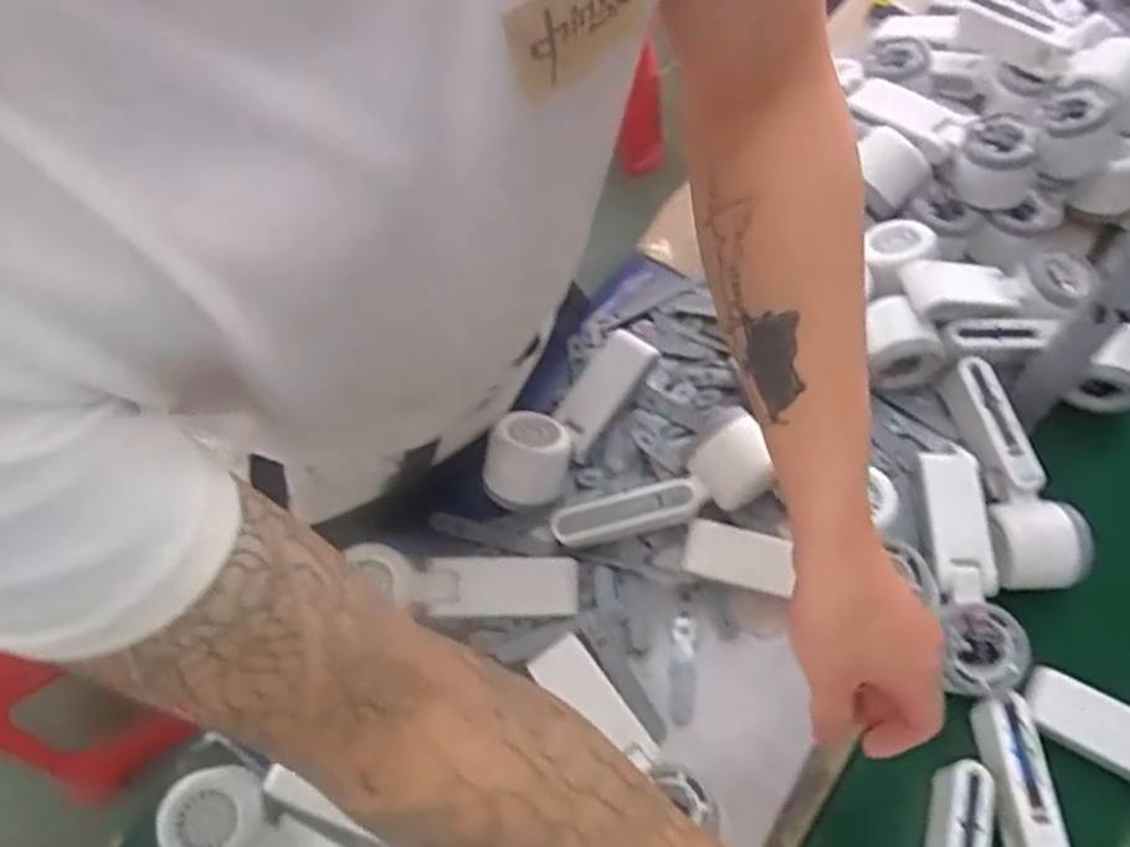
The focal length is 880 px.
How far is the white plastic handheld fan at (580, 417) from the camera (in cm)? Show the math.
Edge pixels: (625, 329), (498, 504)
Physical size ≈ 16.2 cm
Size in the image = √((625 − 498)² + (504 − 329)²) = 216 px
Distance = focal length × physical size / size in the image = 880 × 16.2 / 216 = 66.0 cm
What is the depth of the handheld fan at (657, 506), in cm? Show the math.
Edge pixels: (559, 543), (760, 427)
Physical size ≈ 16.4 cm
Size in the image = √((760 − 559)² + (543 − 427)²) = 232 px
Distance = focal length × physical size / size in the image = 880 × 16.4 / 232 = 62.2 cm
